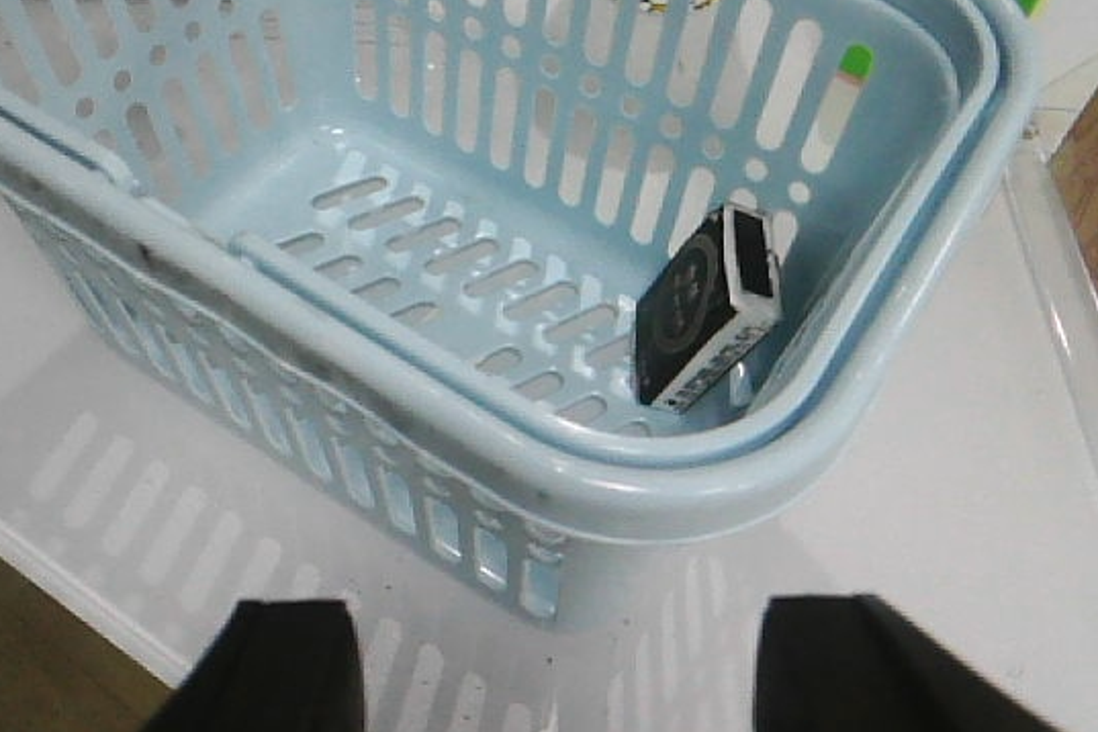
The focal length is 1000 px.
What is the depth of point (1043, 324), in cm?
48.3
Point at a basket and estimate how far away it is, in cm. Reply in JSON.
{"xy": [367, 185], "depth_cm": 48.5}
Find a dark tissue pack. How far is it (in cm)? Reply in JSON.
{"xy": [712, 303], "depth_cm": 37.5}
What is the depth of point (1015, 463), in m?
0.440
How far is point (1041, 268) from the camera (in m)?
0.501
